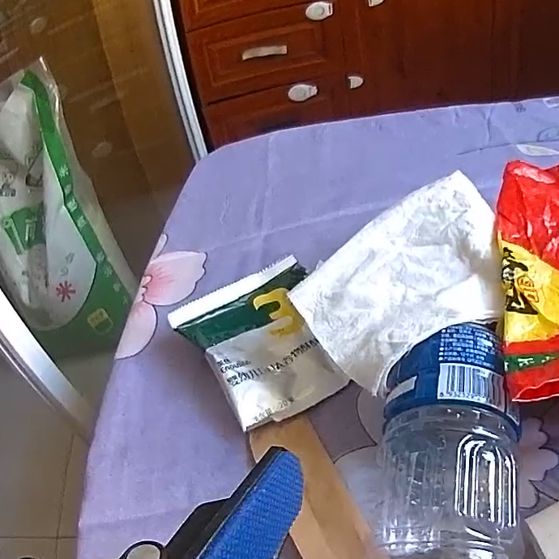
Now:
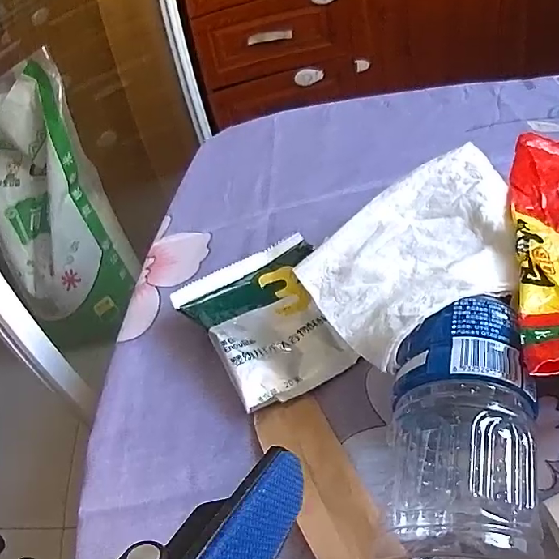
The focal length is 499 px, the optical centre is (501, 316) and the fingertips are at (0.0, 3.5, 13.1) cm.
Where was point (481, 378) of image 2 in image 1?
[467, 403]
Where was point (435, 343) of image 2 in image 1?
[423, 369]
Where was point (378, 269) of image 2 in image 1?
[369, 295]
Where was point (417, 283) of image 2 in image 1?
[406, 310]
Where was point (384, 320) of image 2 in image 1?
[375, 346]
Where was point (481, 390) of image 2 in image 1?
[466, 414]
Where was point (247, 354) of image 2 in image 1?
[243, 374]
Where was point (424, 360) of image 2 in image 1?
[413, 385]
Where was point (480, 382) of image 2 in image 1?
[466, 407]
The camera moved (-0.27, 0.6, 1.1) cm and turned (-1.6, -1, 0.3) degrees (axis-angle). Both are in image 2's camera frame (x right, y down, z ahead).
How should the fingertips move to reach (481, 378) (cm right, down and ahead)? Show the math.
Same point in image 1: (467, 403)
Lens distortion: small
Corrected for the turn = (467, 403) rotated by (1.6, 1, -0.3) degrees = (476, 389)
Parallax in y = 389 − 378 = 11 px
Pixels from centre = 389 − 316 = 73 px
Depth = (focal length × move down − pixels from centre × move ahead) ÷ parallax = (499 × 0.6 − 73 × 1.1) ÷ 11 = (299.4 − 80.3) ÷ 11 = 219.1 ÷ 11 = 19.9 cm
Right of the camera = (x − centre x) × depth ÷ focal length = (481 − 501) × 19.9 ÷ 499 = -0.8 cm
Down from the camera = (y − centre y) × depth ÷ focal length = (378 − 316) × 19.9 ÷ 499 = 2.5 cm
From the fingertips = (right, down, depth) − fingertips = (-0.8, 2.5, 19.9) − (0.0, 3.5, 13.1) = (-0.8, -1.0, 6.8) cm
Would the fingertips close on that exact spot? no
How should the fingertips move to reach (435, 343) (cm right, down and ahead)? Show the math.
Same point in image 1: (423, 369)
Lens distortion: small
Corrected for the turn = (423, 369) rotated by (1.6, 1, -0.3) degrees = (432, 355)
Parallax in y = 355 − 343 = 12 px
Pixels from centre = 355 − 316 = 39 px
Depth = (focal length × move down − pixels from centre × move ahead) ÷ parallax = (499 × 0.6 − 39 × 1.1) ÷ 12 = (299.4 − 42.9) ÷ 12 = 256.5 ÷ 12 = 21.4 cm
Right of the camera = (x − centre x) × depth ÷ focal length = (435 − 501) × 21.4 ÷ 499 = -2.8 cm
Down from the camera = (y − centre y) × depth ÷ focal length = (343 − 316) × 21.4 ÷ 499 = 1.2 cm
From the fingertips = (right, down, depth) − fingertips = (-2.8, 1.2, 21.4) − (0.0, 3.5, 13.1) = (-2.8, -2.3, 8.3) cm
Would the fingertips close on that exact spot? no
